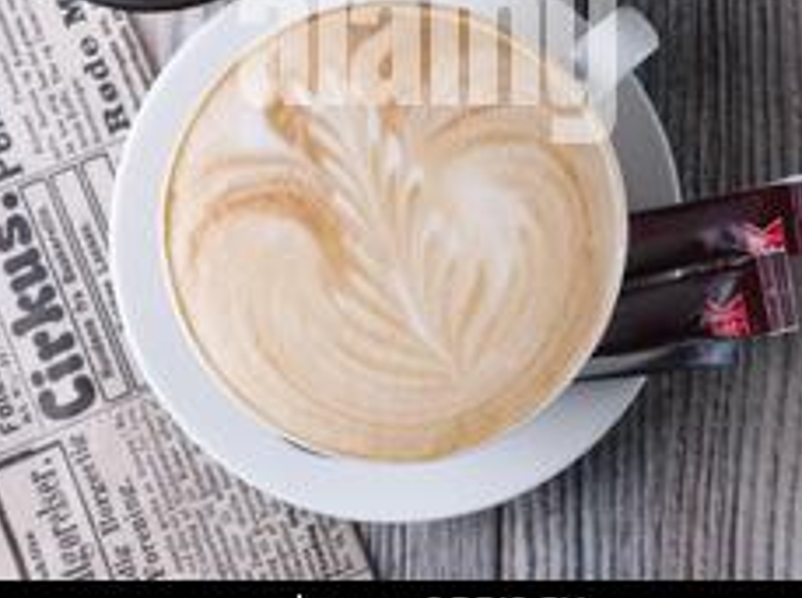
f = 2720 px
Edge to edge, the white saucer spans 13.4cm.
The white saucer sits 65.4cm from the camera.
The cappuccino with latte art measures 10.3cm across.
To grasp the cup handle, the gripper must open about 1.4cm.
In this image, the depth of the cappuccino with latte art is roughly 61.7cm.
